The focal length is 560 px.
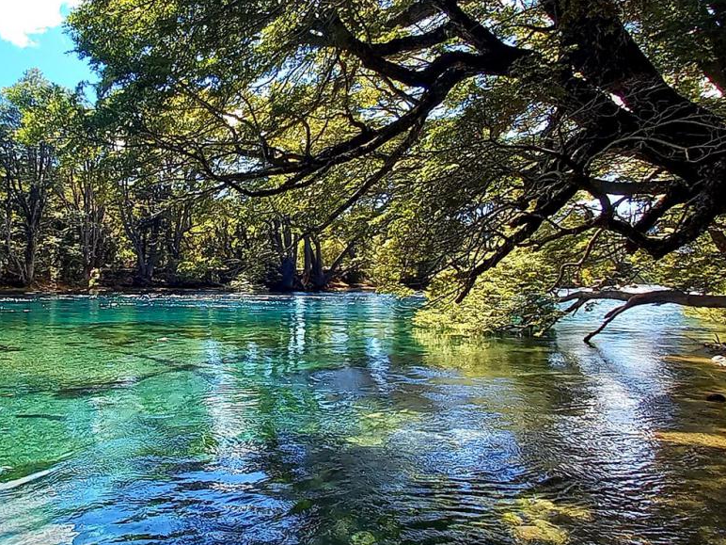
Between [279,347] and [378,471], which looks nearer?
[378,471]

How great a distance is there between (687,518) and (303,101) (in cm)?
534

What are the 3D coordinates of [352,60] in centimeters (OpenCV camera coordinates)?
(-20, -249, 687)

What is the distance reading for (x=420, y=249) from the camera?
261 inches

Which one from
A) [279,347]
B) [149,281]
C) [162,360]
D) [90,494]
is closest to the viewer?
[90,494]

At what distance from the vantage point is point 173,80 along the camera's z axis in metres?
5.79

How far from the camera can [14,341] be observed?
12992 millimetres

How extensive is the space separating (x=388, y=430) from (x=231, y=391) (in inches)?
118

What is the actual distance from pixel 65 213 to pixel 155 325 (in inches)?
1032

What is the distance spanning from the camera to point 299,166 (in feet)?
20.4

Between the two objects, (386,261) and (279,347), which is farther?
(279,347)

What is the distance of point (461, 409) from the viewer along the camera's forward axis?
27.4ft

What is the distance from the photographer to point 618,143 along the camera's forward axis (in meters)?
5.27

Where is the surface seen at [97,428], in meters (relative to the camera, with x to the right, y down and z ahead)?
(-3.22, 1.92, 6.30)

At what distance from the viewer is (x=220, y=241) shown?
47901 mm

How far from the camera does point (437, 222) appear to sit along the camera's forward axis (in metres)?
6.30

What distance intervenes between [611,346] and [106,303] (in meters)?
22.5

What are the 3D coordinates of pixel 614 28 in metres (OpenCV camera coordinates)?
(1.98, -2.05, 5.52)

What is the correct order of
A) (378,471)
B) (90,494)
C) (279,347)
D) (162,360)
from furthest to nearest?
1. (279,347)
2. (162,360)
3. (378,471)
4. (90,494)

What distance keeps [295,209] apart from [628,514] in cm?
574

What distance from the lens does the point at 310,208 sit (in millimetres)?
8681

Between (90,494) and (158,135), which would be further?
(158,135)

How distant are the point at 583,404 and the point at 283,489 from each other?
5480 millimetres
